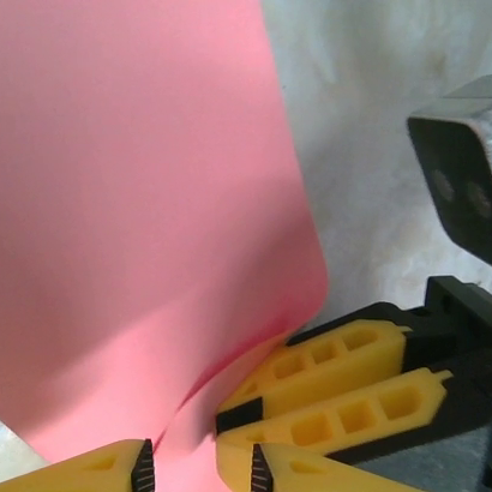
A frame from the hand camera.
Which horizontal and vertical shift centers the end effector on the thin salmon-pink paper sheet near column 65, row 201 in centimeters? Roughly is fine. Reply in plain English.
Relative to where the gripper currently aims, the thin salmon-pink paper sheet lies 3 centimetres left and 5 centimetres up.
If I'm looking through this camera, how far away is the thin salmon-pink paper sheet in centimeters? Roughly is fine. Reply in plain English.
In camera coordinates, the thin salmon-pink paper sheet has a depth of 10 centimetres.
